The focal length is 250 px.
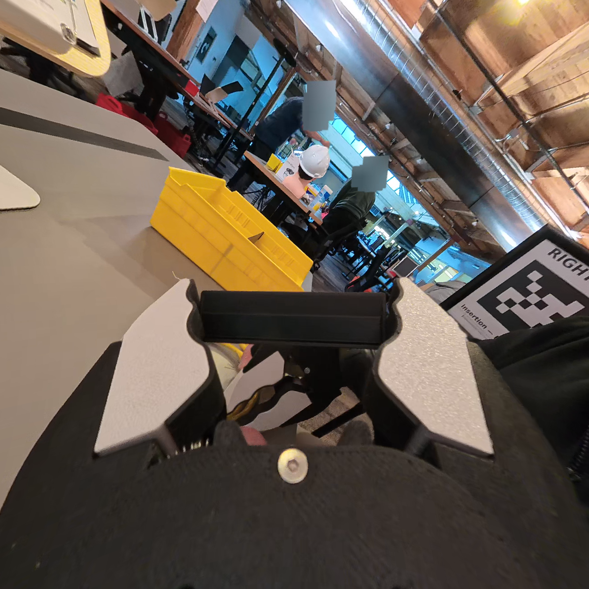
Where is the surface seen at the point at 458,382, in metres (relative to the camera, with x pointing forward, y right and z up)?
(0.070, 0.046, -0.025)

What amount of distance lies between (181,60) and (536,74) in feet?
11.544

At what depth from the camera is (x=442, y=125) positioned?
351.2 cm

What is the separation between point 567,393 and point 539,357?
6.0 cm

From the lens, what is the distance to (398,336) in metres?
0.085

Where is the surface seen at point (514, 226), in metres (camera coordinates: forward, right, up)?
(3.931, 3.502, 1.076)

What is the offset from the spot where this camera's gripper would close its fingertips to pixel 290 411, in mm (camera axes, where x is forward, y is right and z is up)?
(106, -4, -128)

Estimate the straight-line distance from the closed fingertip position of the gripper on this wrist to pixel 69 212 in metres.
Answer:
0.351

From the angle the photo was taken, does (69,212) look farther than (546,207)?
No

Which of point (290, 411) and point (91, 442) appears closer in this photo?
point (91, 442)

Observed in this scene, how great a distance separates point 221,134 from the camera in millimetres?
4128

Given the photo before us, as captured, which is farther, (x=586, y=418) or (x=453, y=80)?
(x=453, y=80)

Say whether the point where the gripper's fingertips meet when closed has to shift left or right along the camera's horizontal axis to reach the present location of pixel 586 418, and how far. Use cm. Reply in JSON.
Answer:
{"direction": "right", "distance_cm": 28.9}

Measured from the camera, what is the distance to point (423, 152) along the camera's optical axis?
12.797 feet

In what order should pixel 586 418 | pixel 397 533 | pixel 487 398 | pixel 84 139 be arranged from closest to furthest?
pixel 397 533 → pixel 487 398 → pixel 586 418 → pixel 84 139

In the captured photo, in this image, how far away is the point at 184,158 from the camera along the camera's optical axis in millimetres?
3425

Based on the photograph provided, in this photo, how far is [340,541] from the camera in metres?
0.040

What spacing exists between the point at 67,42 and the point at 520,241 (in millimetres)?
5444

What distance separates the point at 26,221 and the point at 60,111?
0.397 m

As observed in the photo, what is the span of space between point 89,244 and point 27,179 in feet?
0.378

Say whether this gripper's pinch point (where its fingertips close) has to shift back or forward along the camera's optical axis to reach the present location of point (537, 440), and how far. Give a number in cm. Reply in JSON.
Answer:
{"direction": "back", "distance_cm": 8.6}

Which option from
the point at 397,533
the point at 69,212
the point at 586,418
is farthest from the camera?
the point at 69,212

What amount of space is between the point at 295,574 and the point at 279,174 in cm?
226.6

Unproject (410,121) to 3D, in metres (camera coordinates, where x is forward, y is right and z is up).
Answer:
(3.667, 1.718, 2.565)

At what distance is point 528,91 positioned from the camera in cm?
295.6

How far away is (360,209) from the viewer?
7.986 ft

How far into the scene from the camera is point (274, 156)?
88.63 inches
